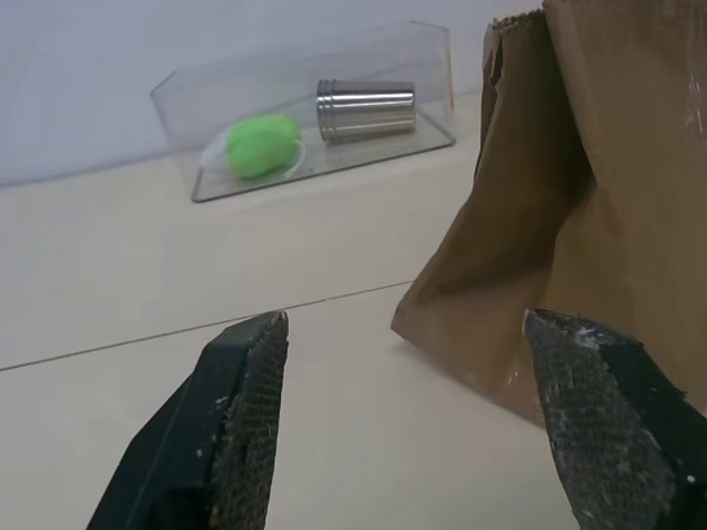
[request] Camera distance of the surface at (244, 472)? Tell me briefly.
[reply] The camera is 0.069 metres from the surface at (244, 472).
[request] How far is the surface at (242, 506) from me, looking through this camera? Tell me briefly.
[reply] 0.068 metres from the camera.
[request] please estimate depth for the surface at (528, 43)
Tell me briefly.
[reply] Looks like 0.155 metres.
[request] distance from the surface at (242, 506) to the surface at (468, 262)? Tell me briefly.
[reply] About 0.150 metres, straight-line.
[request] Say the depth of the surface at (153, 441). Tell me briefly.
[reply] The depth is 0.065 metres.
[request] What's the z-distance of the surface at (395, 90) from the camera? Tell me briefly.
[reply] About 0.498 metres from the camera.
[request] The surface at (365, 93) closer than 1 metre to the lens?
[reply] Yes.
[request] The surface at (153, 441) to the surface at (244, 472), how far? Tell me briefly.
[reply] It comes to 0.013 metres.
